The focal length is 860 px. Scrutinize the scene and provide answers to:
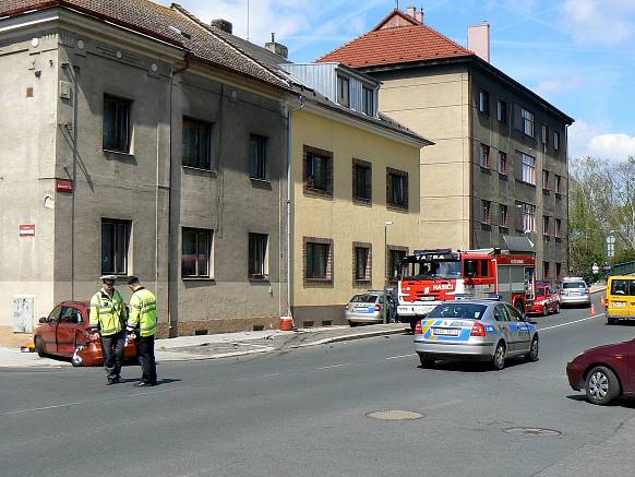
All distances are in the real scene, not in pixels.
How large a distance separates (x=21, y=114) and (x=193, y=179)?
594cm

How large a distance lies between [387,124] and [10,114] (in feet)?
63.0

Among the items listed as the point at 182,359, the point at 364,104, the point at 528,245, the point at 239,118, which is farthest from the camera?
the point at 528,245

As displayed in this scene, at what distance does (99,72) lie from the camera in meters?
23.9

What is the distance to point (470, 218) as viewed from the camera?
47.5 metres

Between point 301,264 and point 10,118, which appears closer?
point 10,118

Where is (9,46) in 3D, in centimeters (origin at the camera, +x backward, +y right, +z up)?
(-2359, -842, 524)

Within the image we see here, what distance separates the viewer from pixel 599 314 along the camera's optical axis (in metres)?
44.0

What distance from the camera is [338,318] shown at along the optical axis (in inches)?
1373

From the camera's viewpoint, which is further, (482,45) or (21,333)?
(482,45)

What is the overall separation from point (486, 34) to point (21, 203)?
41072mm

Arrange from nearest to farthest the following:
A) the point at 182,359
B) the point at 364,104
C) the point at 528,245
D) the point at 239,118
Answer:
the point at 182,359, the point at 239,118, the point at 364,104, the point at 528,245

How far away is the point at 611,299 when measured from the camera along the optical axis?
36.5 metres

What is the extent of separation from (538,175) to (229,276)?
36.8 metres

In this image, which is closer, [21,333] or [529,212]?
[21,333]

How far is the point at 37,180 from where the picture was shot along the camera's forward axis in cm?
2272

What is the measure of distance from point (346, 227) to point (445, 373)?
18908 mm

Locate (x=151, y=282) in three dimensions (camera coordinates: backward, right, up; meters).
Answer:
(-25.24, -4.89, -1.28)

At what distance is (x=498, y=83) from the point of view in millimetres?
51877

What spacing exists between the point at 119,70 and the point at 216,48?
7.80 metres

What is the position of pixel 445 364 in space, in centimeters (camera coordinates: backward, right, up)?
(-1913, 285, -279)

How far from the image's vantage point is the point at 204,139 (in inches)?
1111

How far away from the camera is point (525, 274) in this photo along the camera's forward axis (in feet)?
108
